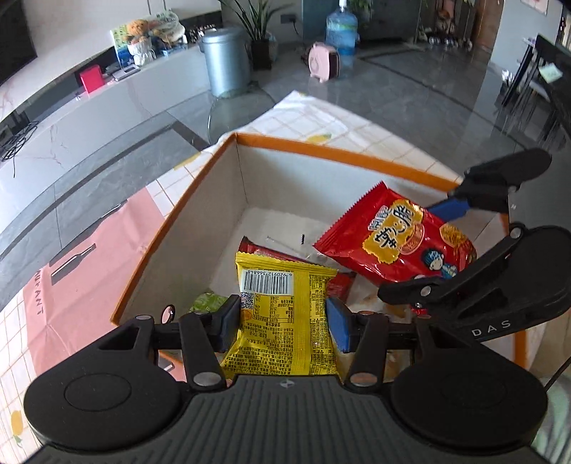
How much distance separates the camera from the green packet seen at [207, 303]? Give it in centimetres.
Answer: Maybe 21.7 centimetres.
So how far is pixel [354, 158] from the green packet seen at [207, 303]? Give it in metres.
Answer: approx 0.188 metres
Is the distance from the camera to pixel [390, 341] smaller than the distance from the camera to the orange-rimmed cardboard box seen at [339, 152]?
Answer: yes
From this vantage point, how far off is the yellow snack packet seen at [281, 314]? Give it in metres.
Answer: 0.141 metres from the camera.
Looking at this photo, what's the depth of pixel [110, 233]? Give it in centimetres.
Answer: Looks like 31.7 centimetres.
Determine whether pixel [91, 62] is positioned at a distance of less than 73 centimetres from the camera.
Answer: no
